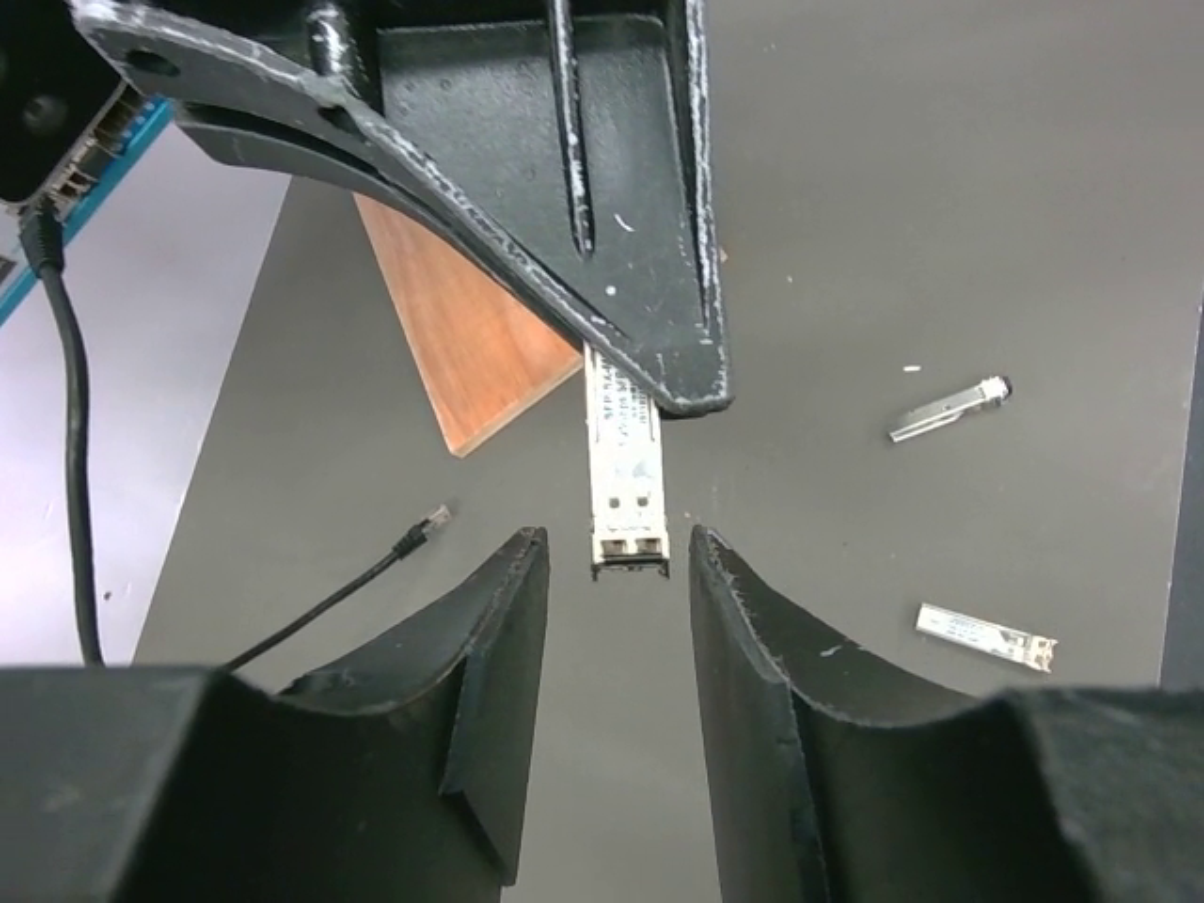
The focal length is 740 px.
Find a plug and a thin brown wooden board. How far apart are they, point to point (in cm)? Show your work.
Plug: at (409, 540), depth ≈ 47.8 cm
Thin brown wooden board: at (480, 347), depth ≈ 51.4 cm
Difference across the image ≈ 13.7 cm
Depth difference = 51.4 − 47.8 = 3.6 cm
Distance = √(difference across the image² + depth difference²) = √(13.7² + 3.6²) = 14.2 cm
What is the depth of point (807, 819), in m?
0.057
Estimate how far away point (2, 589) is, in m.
0.547
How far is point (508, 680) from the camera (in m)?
0.103
